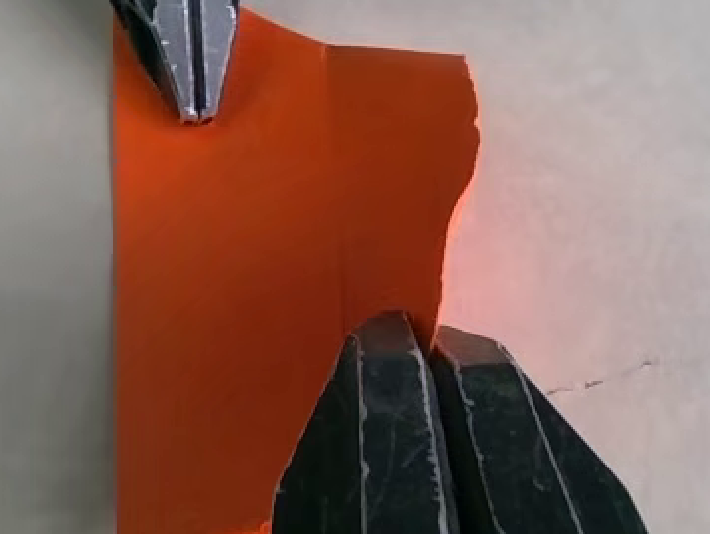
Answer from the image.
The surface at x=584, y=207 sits 144 millimeters from the camera.
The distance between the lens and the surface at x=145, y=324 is 127 millimeters.
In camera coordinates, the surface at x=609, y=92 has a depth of 159 millimeters.
